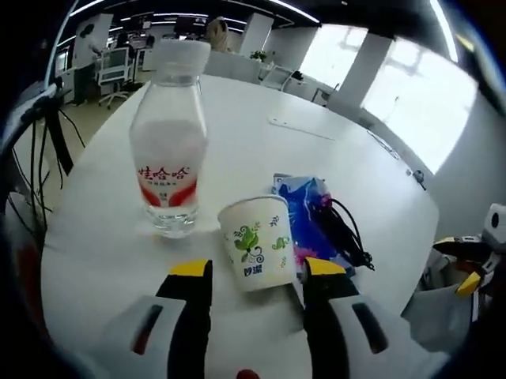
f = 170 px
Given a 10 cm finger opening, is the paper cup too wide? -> No.
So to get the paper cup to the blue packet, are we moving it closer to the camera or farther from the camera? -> Farther.
